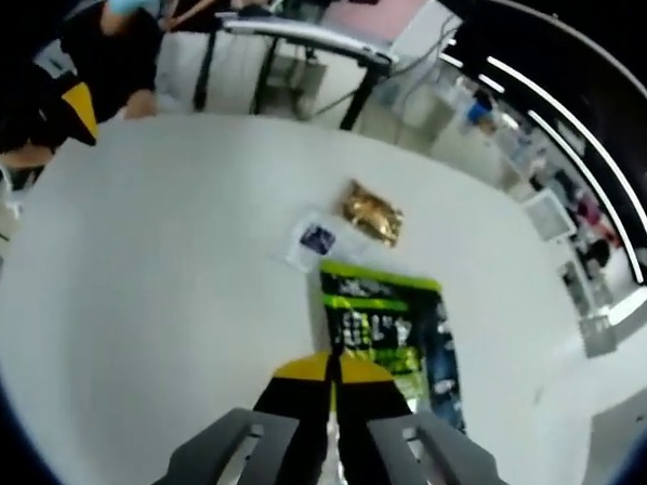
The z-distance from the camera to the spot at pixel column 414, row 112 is 269.2 centimetres.
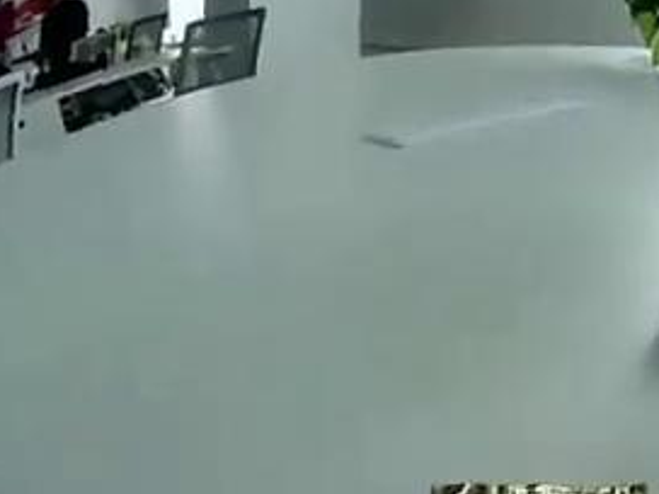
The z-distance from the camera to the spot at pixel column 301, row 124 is 53.4 centimetres.
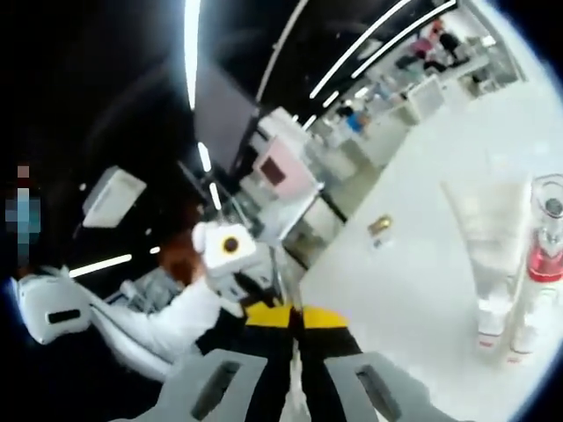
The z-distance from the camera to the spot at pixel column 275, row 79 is 293.9 centimetres.
